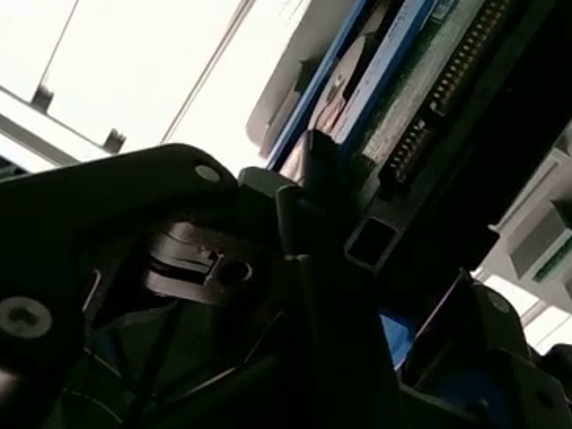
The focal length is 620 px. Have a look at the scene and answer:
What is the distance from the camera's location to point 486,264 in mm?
318

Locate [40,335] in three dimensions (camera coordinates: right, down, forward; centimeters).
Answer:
(-2.7, 1.3, 6.9)

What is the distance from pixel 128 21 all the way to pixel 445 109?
0.211 m

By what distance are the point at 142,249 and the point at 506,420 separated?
6.4 cm

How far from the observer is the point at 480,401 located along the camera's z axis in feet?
0.326

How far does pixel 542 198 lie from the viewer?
298mm

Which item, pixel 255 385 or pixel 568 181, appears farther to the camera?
pixel 568 181

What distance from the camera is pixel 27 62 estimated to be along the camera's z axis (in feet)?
0.999

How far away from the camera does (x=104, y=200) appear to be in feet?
0.309

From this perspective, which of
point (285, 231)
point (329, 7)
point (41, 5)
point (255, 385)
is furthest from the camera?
point (41, 5)

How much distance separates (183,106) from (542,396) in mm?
245

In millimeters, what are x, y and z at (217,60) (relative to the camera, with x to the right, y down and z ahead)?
(-32, -71, 294)

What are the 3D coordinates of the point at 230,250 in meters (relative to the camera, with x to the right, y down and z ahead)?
(-0.010, 0.006, 0.109)

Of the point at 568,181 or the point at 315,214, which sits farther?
the point at 568,181

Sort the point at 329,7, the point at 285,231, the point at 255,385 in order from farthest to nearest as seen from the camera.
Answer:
the point at 329,7 > the point at 285,231 > the point at 255,385

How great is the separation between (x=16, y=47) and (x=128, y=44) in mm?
55

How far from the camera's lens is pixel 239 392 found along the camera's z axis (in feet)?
0.261

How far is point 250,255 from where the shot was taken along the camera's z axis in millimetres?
109

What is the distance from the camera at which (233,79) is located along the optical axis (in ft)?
0.976

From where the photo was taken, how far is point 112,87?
306mm

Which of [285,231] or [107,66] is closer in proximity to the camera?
[285,231]

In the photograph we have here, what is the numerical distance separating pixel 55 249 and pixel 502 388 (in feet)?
0.227

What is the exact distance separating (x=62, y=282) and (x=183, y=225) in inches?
1.20
